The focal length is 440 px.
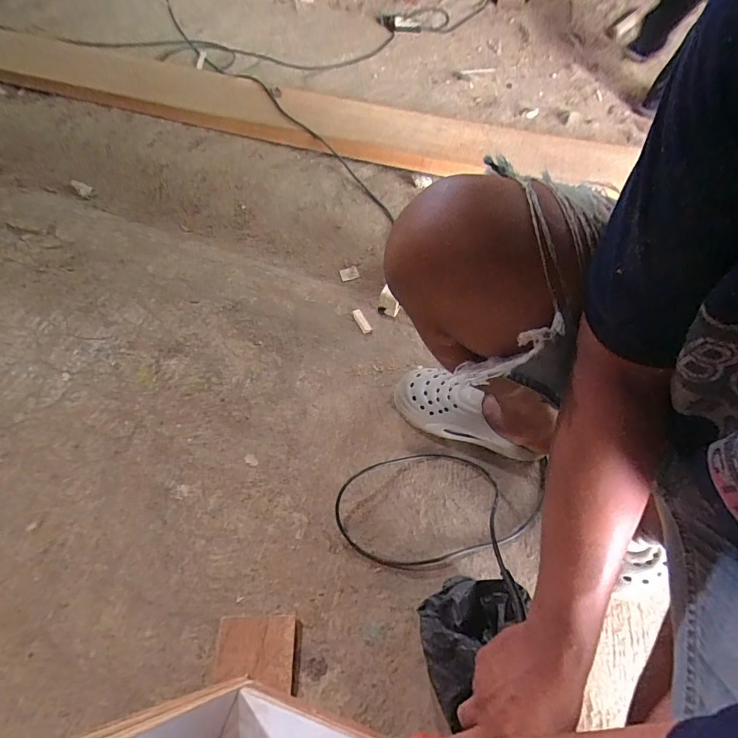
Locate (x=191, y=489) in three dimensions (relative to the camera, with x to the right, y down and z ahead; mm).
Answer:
(-290, 197, 713)

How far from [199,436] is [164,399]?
110 millimetres

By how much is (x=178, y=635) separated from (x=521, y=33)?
225.4 centimetres

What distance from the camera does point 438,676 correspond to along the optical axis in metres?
0.542

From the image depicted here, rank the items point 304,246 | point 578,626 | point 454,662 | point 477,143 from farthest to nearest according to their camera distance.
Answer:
point 477,143, point 304,246, point 454,662, point 578,626

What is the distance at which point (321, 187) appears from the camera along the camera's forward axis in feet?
3.951

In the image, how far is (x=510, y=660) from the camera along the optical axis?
41.3 cm

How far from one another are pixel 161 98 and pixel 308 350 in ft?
3.806

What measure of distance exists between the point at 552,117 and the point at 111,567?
169.8 cm

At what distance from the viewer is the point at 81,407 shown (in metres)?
0.790

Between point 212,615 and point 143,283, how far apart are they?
70.8 cm

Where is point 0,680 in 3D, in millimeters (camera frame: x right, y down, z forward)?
(-479, 404, 566)

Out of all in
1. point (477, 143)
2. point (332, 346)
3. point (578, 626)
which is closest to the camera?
point (578, 626)

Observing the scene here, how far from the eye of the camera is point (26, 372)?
82.9 centimetres

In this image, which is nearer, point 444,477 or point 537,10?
point 444,477

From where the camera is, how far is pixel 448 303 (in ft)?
1.299

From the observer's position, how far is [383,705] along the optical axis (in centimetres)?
55.7

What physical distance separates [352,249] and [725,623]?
95.5 centimetres

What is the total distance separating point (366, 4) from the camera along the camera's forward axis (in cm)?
191.7

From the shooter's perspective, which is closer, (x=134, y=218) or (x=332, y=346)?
(x=332, y=346)

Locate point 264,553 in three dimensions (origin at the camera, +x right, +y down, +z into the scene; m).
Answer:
(-0.158, 0.278, 0.658)

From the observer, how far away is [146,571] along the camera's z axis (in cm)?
64.1

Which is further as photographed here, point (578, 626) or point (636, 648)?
point (636, 648)
